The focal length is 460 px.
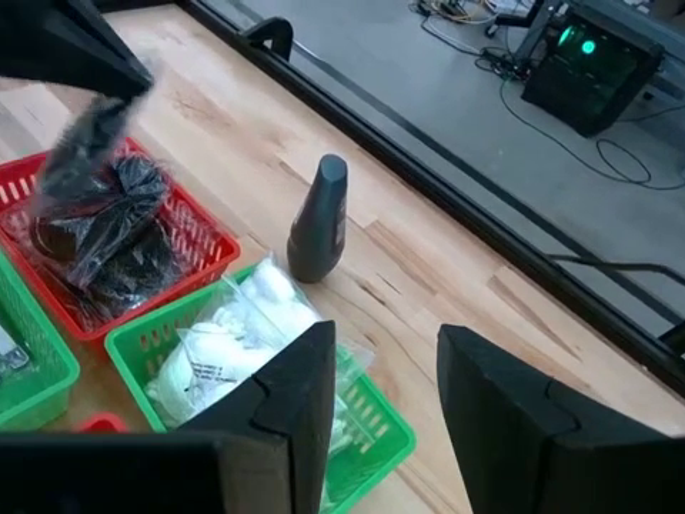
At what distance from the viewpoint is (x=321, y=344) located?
0.298 ft

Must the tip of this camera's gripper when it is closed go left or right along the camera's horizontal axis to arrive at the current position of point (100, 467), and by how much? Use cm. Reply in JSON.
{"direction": "left", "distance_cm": 2.9}

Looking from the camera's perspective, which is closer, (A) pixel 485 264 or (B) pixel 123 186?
(B) pixel 123 186

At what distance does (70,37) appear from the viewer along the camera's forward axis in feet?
0.733

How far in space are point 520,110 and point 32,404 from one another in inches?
110.25

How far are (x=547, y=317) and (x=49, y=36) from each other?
423mm

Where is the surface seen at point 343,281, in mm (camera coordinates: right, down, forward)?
(1, 21, 397)

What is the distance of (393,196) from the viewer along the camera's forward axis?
1.597 ft

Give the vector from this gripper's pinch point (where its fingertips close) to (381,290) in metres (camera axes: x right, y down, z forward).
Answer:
(0.024, 0.010, 0.292)

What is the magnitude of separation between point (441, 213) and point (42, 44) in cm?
36.9

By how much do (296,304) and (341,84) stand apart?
2273 mm

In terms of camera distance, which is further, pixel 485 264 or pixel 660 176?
pixel 660 176

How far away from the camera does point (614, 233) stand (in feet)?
6.782

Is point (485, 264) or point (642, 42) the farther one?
point (642, 42)

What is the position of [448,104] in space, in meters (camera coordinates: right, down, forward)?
(0.566, -0.809, 2.472)

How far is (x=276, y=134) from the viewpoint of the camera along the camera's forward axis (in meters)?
0.503

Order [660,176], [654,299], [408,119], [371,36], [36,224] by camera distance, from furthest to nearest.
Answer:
[371,36] > [660,176] > [408,119] > [654,299] > [36,224]

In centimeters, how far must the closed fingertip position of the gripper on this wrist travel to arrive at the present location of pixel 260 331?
15.4

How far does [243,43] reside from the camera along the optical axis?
0.581 metres

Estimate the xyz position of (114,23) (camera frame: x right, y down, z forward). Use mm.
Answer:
(-279, -286, 565)

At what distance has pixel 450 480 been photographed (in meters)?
0.311

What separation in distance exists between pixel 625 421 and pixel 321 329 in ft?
0.191

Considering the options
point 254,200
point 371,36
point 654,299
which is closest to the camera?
point 254,200

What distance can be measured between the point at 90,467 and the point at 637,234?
97.85 inches

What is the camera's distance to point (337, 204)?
1.061 feet

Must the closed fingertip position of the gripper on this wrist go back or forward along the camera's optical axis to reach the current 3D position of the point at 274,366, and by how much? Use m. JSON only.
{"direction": "back", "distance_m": 0.029}

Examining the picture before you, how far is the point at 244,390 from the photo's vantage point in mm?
71
